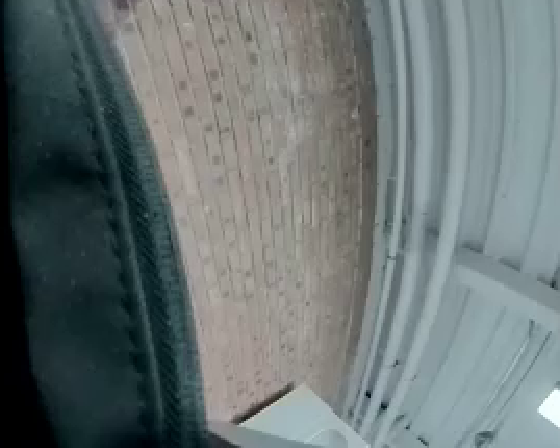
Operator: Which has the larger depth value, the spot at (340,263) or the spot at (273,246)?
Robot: The spot at (340,263)
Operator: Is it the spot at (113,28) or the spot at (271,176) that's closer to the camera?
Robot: The spot at (113,28)
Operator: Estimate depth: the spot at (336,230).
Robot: 1.73m
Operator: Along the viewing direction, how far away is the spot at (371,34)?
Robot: 1.55m
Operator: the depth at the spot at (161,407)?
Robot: 0.06m
